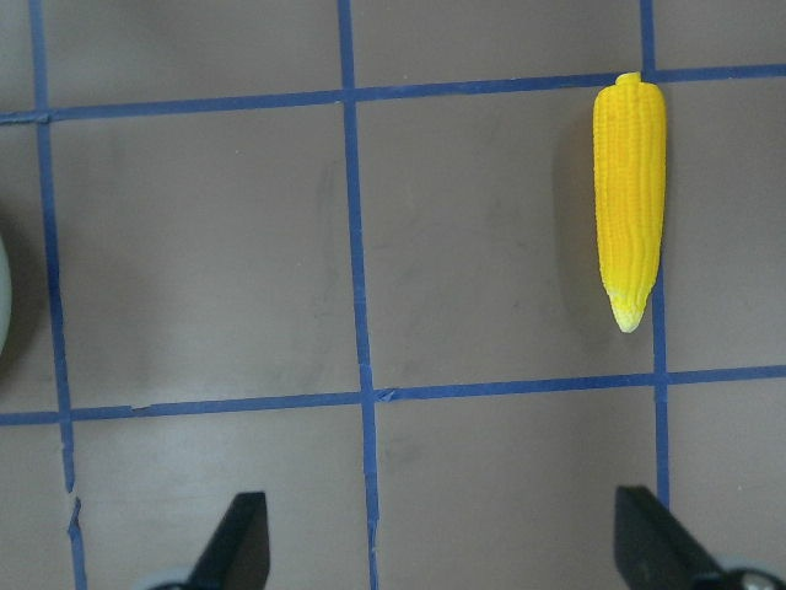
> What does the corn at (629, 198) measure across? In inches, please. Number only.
1.9
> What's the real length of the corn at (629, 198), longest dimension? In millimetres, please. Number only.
189
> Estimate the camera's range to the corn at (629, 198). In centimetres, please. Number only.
40.7
